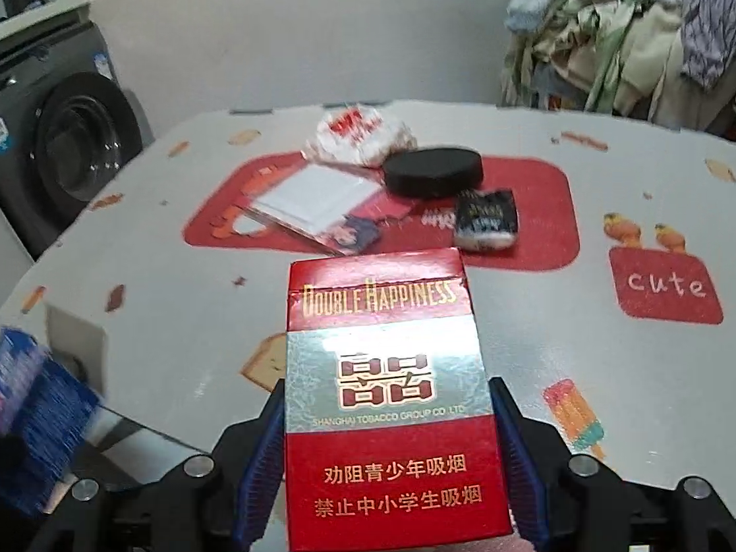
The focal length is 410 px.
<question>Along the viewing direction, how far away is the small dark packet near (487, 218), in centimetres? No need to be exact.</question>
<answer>30 cm.</answer>
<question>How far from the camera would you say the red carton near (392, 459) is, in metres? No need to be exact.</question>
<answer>0.09 m.</answer>
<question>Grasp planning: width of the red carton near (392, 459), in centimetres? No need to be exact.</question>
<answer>5 cm.</answer>
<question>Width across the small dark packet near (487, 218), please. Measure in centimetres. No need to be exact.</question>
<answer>5 cm.</answer>
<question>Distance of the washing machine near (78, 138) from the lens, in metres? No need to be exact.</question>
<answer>0.92 m.</answer>
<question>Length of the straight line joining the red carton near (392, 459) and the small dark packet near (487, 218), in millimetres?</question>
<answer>243 mm.</answer>
